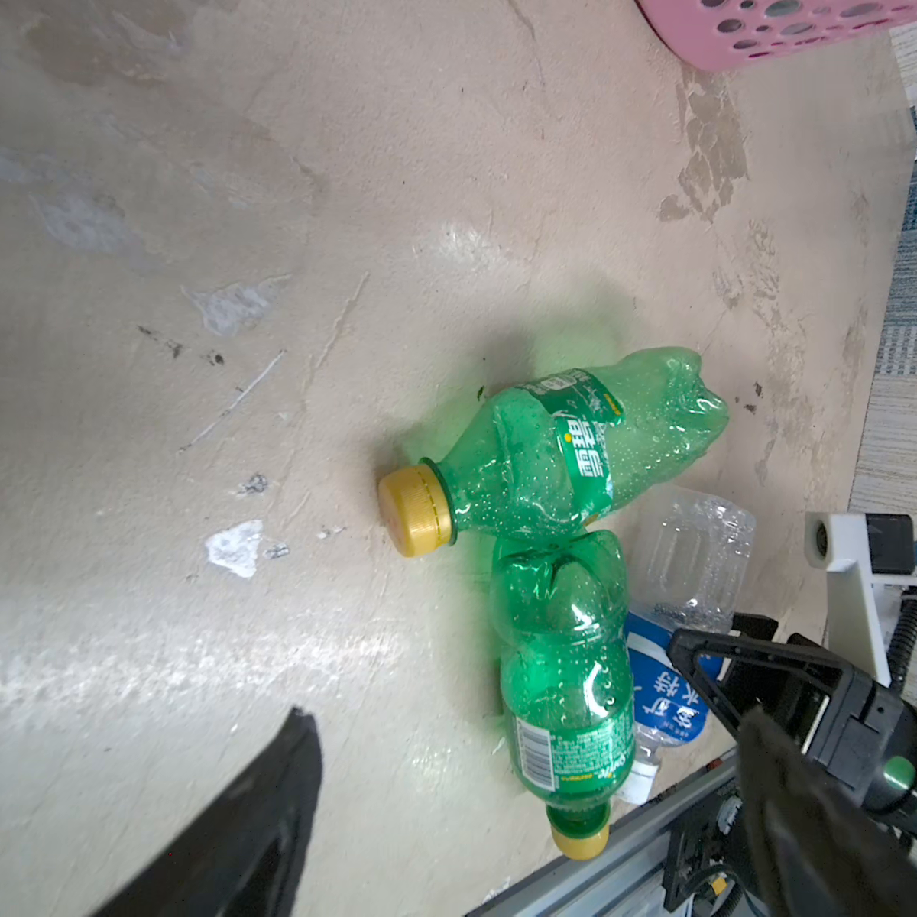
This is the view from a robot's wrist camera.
Relative to the gripper's fingertips, the closer of the pink bin located at (x=717, y=33) and the barcode is the barcode.
Vertical direction of the barcode from the green bottle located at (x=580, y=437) in the frame: down
Decreasing the gripper's distance from the green bottle requires a lateral move to the right.
